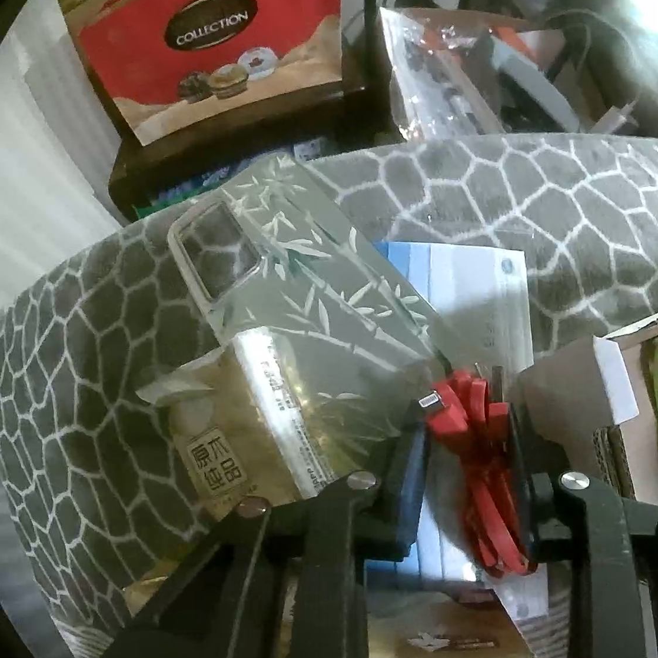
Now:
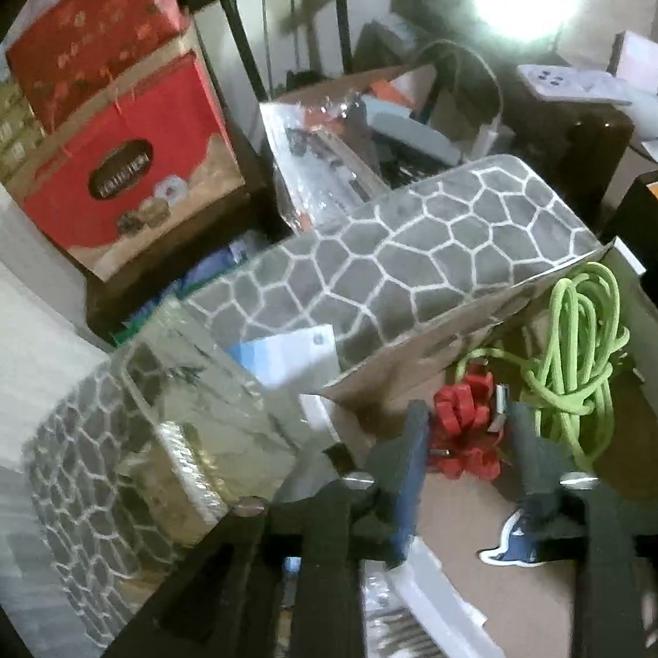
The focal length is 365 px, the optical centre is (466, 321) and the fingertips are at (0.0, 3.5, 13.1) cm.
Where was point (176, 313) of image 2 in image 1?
[288, 175]
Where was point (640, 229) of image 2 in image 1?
out of view
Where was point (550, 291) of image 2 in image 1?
out of view
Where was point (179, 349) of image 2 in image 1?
[286, 224]
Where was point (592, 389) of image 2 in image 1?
out of view
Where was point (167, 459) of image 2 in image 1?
[244, 388]
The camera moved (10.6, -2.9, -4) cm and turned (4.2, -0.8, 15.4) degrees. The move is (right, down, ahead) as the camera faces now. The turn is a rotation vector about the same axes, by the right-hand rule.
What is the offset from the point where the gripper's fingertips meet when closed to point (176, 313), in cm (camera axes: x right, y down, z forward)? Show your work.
Same point in image 1: (288, 175)
Lens distortion: too large to triangulate
Depth ≈ 19.6 cm
Right of the camera ≈ -20.4 cm
Down from the camera ≈ -0.5 cm
Offset = (right, down, depth) − fingertips = (-20.4, -0.5, 19.6) − (0.0, 3.5, 13.1) = (-20.4, -4.0, 6.5) cm
If I closed now, would that point be between the fingertips? no
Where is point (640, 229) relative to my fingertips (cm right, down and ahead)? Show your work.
Same point in image 1: out of view, so can't triangulate
Depth ≈ 24.4 cm
Right of the camera ≈ 12.9 cm
Down from the camera ≈ -6.8 cm
Offset = (right, down, depth) − fingertips = (12.9, -6.8, 24.4) − (0.0, 3.5, 13.1) = (12.9, -10.3, 11.3) cm
If I closed now, would that point be between the fingertips? no
